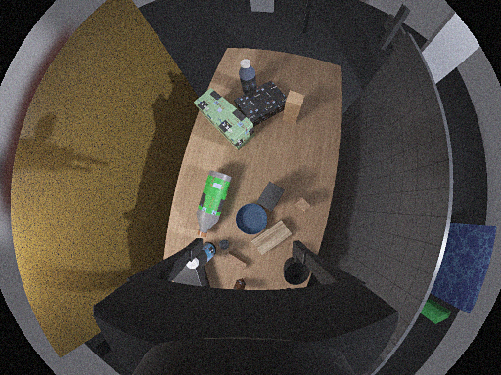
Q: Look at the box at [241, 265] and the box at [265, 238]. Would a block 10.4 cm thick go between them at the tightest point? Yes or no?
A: No
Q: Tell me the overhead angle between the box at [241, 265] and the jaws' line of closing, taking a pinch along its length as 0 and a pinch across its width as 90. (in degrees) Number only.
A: 31
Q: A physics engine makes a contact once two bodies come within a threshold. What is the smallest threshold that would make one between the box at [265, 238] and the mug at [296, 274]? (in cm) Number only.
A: 3.7
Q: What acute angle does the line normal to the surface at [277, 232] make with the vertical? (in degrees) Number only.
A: 0
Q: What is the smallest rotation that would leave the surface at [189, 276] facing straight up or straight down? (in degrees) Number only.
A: 0
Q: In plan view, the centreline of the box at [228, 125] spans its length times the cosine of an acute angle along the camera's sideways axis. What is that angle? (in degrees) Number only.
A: 48
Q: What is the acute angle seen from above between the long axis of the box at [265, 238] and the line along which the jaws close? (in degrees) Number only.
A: 38
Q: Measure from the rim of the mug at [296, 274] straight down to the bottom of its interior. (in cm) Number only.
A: 6.0
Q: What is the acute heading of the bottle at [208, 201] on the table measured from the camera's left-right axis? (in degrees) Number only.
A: 72
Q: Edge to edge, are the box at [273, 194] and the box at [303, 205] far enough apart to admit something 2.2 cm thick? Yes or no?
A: Yes
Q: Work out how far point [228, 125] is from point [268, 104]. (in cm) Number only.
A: 15.6
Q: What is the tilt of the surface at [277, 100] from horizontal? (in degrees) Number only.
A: 0
